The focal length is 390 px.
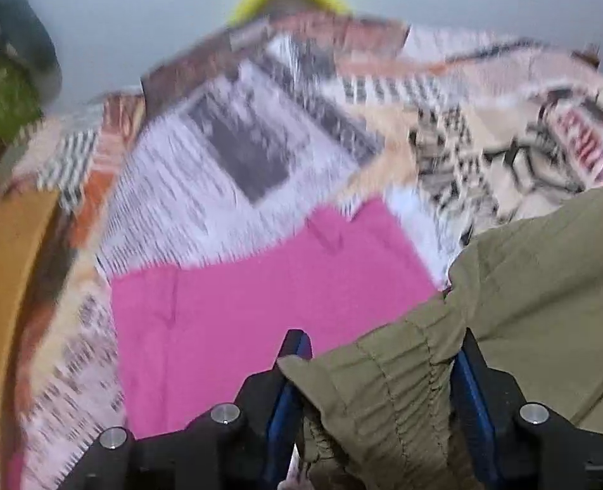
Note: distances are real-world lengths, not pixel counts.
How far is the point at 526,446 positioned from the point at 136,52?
145.8 cm

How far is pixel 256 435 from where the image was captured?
75 mm

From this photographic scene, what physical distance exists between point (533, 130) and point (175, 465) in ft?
1.419

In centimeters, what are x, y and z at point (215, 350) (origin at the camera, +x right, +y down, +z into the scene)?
(-6.6, 7.7, 27.7)

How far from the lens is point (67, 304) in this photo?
34.2 centimetres

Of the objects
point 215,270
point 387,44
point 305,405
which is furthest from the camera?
point 387,44

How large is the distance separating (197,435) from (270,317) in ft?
0.711

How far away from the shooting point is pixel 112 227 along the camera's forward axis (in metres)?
0.388

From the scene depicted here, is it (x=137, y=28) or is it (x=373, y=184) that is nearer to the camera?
(x=373, y=184)

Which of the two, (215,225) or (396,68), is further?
(396,68)

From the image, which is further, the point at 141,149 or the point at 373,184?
the point at 141,149

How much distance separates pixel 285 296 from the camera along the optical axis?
0.976 ft

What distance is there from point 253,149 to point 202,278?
0.163 metres

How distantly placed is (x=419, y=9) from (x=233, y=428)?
1.409 m

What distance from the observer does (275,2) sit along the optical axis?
1076 millimetres

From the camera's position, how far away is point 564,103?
35.4cm

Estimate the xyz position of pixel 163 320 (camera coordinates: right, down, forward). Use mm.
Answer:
(-115, 60, 302)

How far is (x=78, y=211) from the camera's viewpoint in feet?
1.888

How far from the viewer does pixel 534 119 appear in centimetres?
36.2

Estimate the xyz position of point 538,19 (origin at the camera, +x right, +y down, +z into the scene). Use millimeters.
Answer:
(870, -888, 1108)

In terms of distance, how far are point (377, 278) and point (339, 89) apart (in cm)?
24.2

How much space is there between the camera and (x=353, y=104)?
0.399 meters

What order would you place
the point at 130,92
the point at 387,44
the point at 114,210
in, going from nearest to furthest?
the point at 114,210
the point at 387,44
the point at 130,92
